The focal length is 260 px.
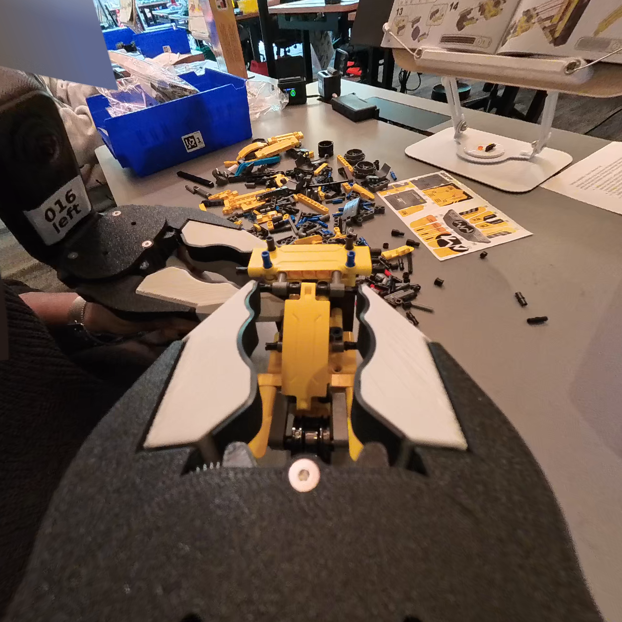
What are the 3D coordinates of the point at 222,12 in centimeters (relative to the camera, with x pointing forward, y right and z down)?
(70.9, -24.1, -81.2)

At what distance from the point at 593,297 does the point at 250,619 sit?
0.375 m

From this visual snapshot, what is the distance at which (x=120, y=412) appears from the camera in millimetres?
68

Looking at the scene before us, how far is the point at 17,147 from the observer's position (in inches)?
4.68

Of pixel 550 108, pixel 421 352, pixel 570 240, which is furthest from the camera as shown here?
pixel 550 108

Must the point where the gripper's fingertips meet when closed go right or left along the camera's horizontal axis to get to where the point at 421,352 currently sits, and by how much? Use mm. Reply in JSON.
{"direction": "right", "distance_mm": 38}

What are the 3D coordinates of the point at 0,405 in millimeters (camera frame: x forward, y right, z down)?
(166, -197, 60)

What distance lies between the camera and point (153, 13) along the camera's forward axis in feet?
14.700

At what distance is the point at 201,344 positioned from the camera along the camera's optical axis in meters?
0.091

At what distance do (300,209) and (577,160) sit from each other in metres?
0.457

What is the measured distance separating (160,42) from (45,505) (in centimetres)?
228.5

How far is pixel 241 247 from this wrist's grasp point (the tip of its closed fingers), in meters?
0.064

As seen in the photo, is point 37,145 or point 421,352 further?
point 37,145

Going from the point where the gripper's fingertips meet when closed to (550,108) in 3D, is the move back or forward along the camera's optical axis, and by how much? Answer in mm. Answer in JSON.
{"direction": "forward", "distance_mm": 195}

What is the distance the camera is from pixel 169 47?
1.542m

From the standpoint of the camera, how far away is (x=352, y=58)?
94.68 inches

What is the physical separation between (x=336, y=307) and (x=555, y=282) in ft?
0.906

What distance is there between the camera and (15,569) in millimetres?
147

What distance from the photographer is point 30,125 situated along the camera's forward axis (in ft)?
0.393

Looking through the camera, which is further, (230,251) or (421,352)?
(230,251)

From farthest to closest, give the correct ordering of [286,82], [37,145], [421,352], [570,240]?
[286,82]
[570,240]
[37,145]
[421,352]

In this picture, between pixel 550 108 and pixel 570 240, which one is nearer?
pixel 570 240

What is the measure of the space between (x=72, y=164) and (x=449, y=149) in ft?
1.811

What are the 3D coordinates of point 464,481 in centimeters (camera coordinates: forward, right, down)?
(5.5, 3.2, 3.6)

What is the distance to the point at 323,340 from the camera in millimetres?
132

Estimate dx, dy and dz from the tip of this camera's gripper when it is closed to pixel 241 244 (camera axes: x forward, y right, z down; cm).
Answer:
(3.1, -4.9, -3.3)

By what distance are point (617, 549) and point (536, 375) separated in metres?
0.110
